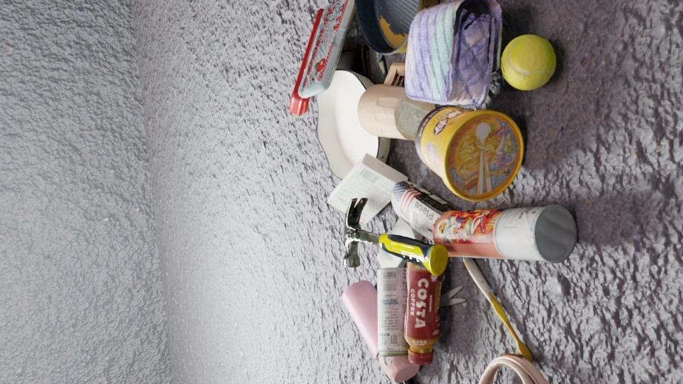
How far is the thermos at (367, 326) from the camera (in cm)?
121.3
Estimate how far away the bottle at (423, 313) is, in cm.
107.5
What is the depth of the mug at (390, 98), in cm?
106.2
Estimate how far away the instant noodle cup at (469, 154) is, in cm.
91.1
